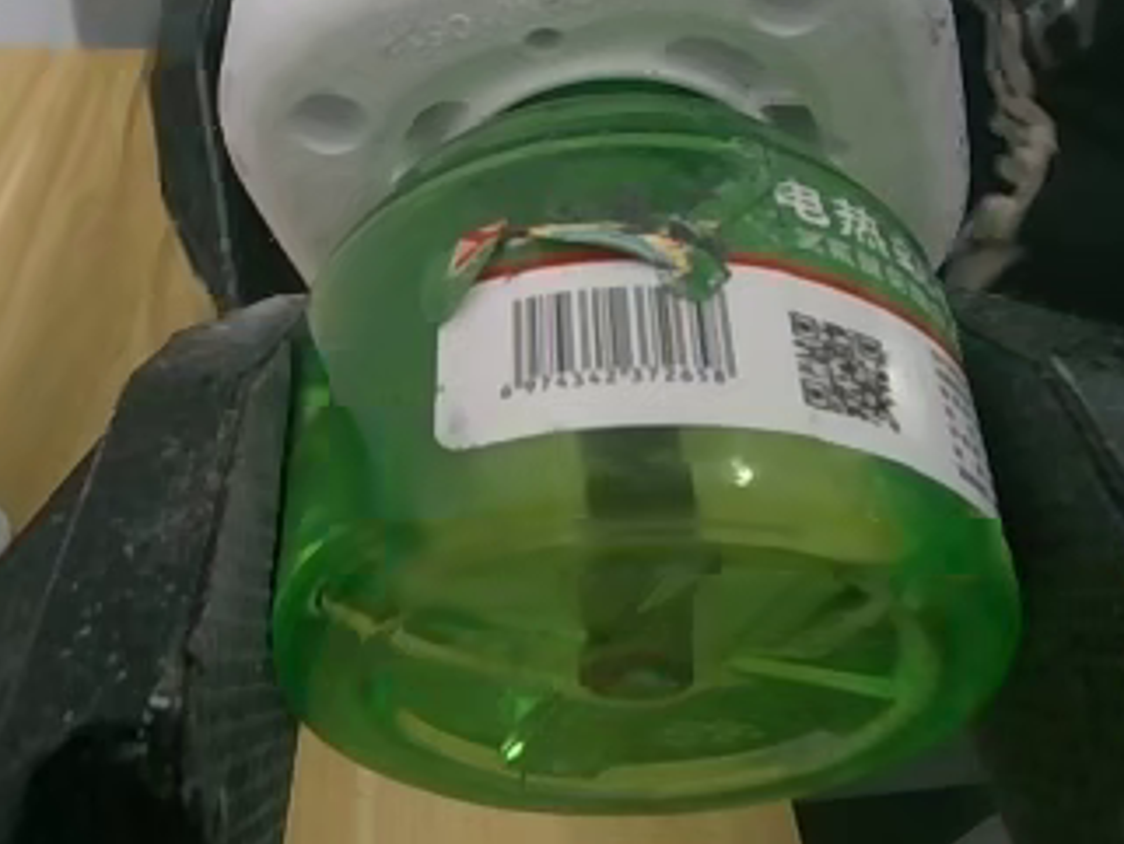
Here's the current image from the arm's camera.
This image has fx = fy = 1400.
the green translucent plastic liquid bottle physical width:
0.04 m
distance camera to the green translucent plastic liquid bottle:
0.06 m
